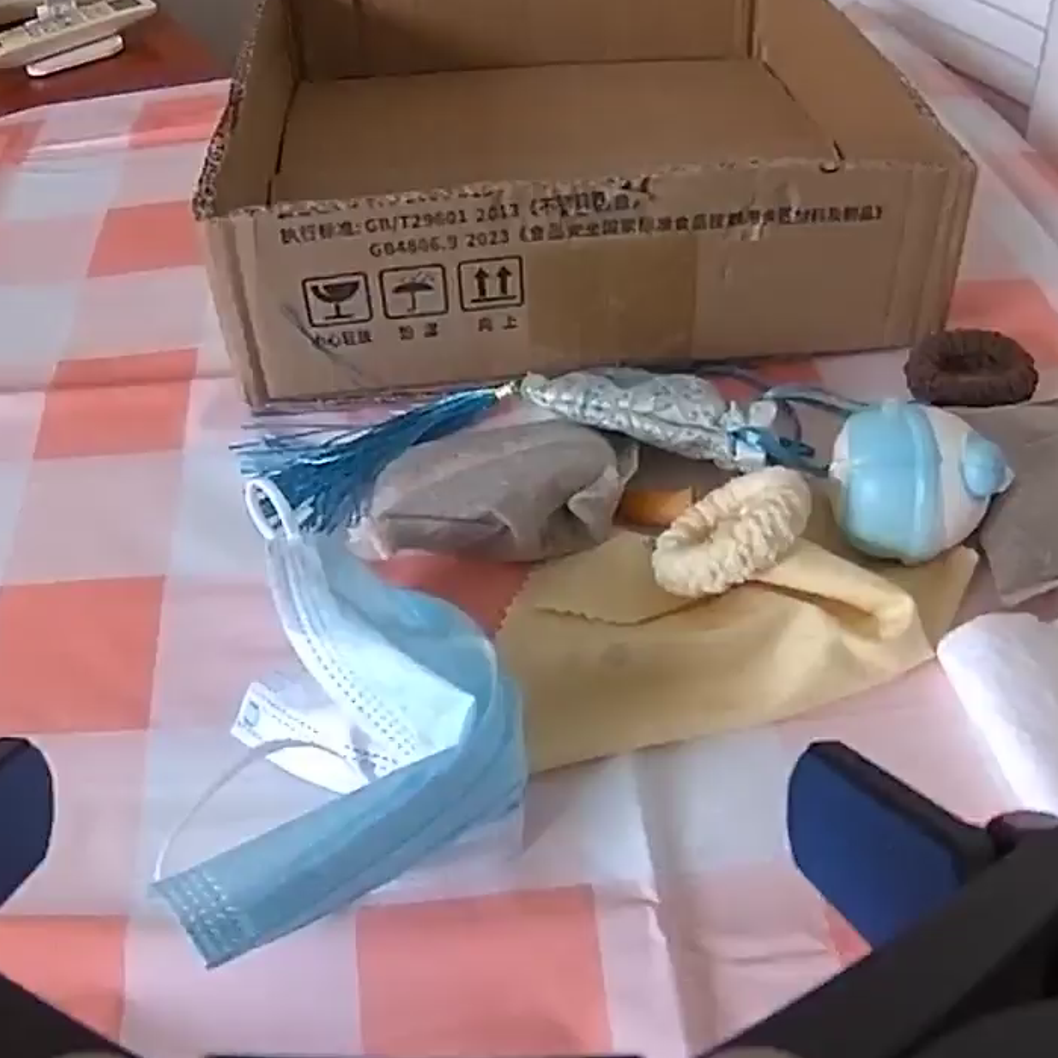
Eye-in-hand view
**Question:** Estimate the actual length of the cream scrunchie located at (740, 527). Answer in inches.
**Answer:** Looks like 1.9 inches.

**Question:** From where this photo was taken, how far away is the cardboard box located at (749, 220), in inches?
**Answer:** Its depth is about 13.4 inches.

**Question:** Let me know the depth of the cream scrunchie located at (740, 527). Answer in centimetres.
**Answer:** Close to 28.6 centimetres.

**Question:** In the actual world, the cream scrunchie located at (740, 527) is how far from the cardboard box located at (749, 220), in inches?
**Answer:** They're about 4.4 inches apart.

